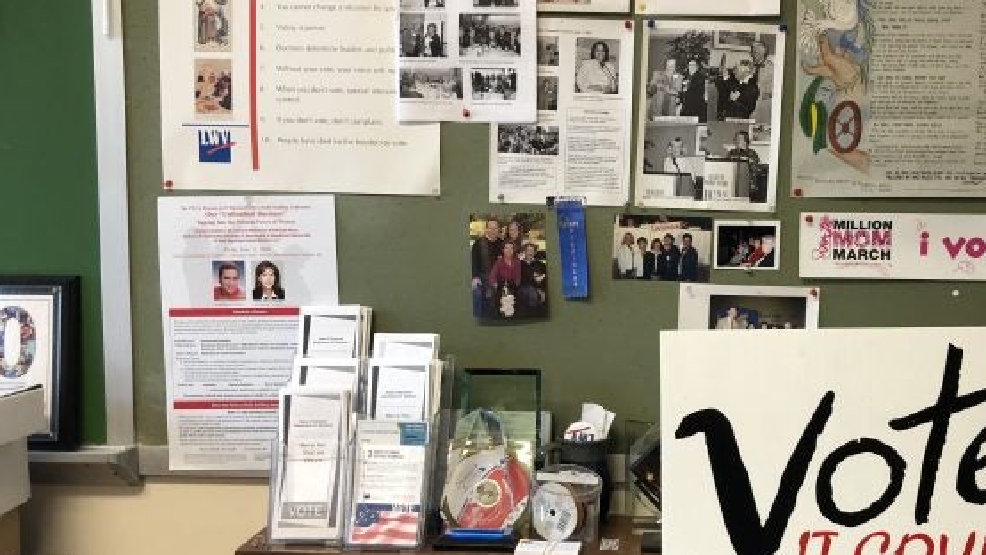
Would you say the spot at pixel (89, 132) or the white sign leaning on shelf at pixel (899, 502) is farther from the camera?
spot at pixel (89, 132)
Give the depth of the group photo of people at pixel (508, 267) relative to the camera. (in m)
1.90
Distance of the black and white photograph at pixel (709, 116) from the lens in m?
1.87
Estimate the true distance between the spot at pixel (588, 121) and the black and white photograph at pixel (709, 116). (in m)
0.18
